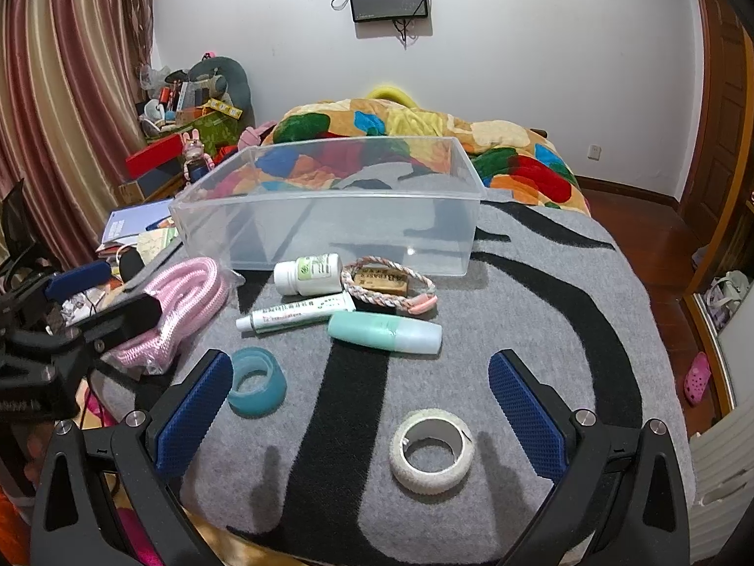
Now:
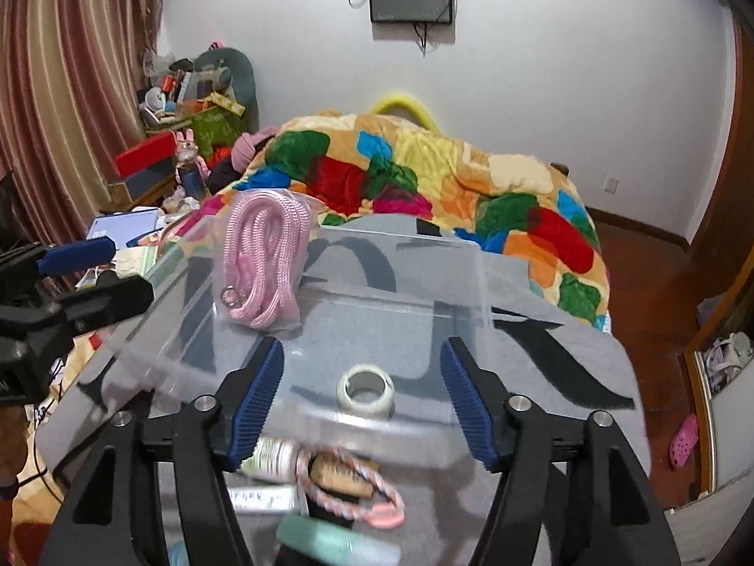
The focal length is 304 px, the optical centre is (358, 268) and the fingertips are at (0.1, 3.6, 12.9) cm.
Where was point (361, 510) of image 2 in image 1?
[400, 298]
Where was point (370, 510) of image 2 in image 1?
[408, 298]
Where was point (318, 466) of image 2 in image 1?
[359, 276]
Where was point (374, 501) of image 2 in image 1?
[409, 294]
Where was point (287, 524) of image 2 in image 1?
[337, 318]
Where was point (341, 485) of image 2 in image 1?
[380, 285]
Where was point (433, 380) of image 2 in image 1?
[440, 229]
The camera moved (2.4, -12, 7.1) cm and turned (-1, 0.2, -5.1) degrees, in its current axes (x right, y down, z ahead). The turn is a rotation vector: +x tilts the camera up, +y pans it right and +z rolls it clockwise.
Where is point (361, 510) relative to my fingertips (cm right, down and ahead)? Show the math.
Match in image 1: (400, 298)
Lens distortion: too large to triangulate
Estimated depth ≈ 13.4 cm
Right of the camera ≈ 0.1 cm
Down from the camera ≈ 13.9 cm
From the fingertips = (right, down, depth) - fingertips = (0.1, 13.9, 13.4) - (0.1, 3.6, 12.9) = (0.0, 10.3, 0.5) cm
Between the fingers? no
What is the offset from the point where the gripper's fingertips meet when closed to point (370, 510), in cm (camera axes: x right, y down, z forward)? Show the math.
Match in image 1: (408, 298)
Lens distortion: too large to triangulate
Estimated depth ≈ 13.6 cm
Right of the camera ≈ 0.7 cm
Down from the camera ≈ 14.1 cm
From the fingertips = (right, down, depth) - fingertips = (0.7, 14.1, 13.6) - (0.1, 3.6, 12.9) = (0.6, 10.5, 0.7) cm
Between the fingers? no
